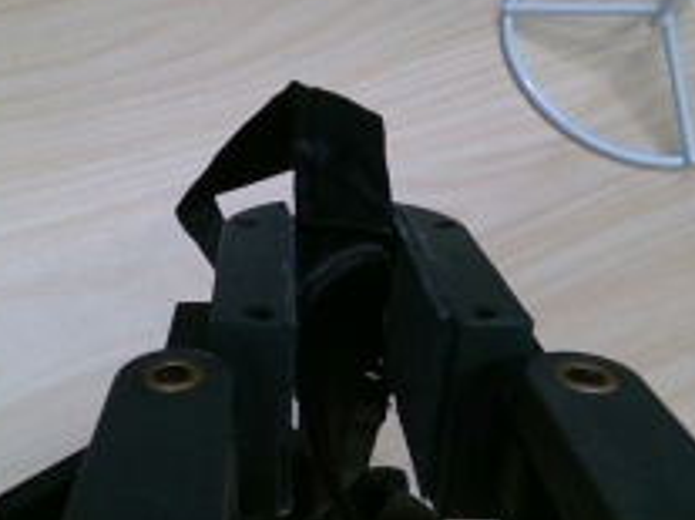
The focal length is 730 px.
quick check: the spot at pixel x=146, y=488 or the spot at pixel x=632, y=95 closer to cam?
A) the spot at pixel x=632, y=95
B) the spot at pixel x=146, y=488

B) the spot at pixel x=146, y=488

From this vantage point, how far off is the spot at pixel x=485, y=437?
A) 8.4 inches
B) 5.4 inches
C) 3.5 inches
D) 2.2 inches

C) 3.5 inches

Checking: how far is the spot at pixel x=384, y=353 from my camera right now?
A) 8.1 inches
B) 4.6 inches

B) 4.6 inches

How distant is the spot at pixel x=632, y=95 from the spot at pixel x=525, y=145?
A) 5.9 inches
B) 2.7 inches
C) 13.0 inches

B) 2.7 inches

What is the depth separation between the spot at pixel x=381, y=182 and the spot at pixel x=525, y=132, the farther of the two?
A) 9.1 inches
B) 39.1 inches
C) 81.0 inches
D) 18.9 inches

A) 9.1 inches

